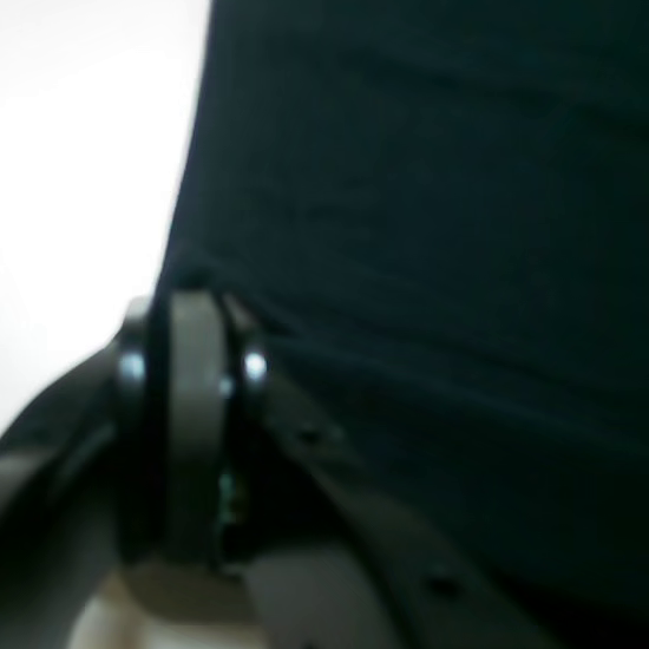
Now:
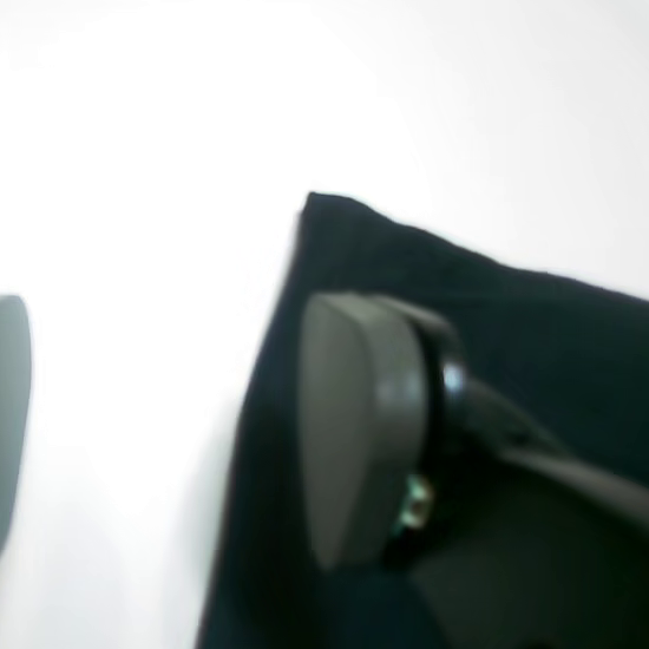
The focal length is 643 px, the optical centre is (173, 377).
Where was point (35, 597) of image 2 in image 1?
[113, 205]
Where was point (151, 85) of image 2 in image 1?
out of view
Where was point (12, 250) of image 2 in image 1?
[100, 10]
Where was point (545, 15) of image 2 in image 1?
out of view
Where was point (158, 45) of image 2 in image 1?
out of view
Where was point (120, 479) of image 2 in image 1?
[170, 139]
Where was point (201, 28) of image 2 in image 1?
out of view
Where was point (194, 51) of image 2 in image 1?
out of view
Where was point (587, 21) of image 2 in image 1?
out of view
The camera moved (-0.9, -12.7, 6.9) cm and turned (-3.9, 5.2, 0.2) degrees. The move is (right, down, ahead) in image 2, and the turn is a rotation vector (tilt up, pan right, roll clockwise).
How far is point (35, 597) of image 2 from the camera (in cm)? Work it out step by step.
Match in image 1: (113, 205)
Lens distortion: small
With the camera's turn undone = (113, 205) rotated by (3.9, -5.2, -0.2) degrees = (51, 155)
Parallax in y = 155 - 597 = -442 px
Pixels from centre = 155 - 377 = -222 px
Depth = (focal length * move down - pixels from centre * move ahead) / parallax = (643 * (-12.7) - (-222) * 6.9) / (-442) = (-8166.1 - (-1531.8)) / (-442) = -6634.3 / (-442) = 15.0 cm
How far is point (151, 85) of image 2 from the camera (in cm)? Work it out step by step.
Match in image 1: out of view, so can't triangulate
Estimated depth: about 17.9 cm
